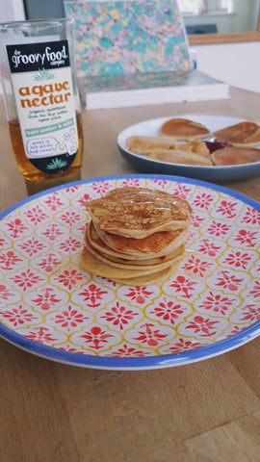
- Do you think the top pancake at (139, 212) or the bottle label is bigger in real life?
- the bottle label
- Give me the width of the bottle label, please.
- 50 mm
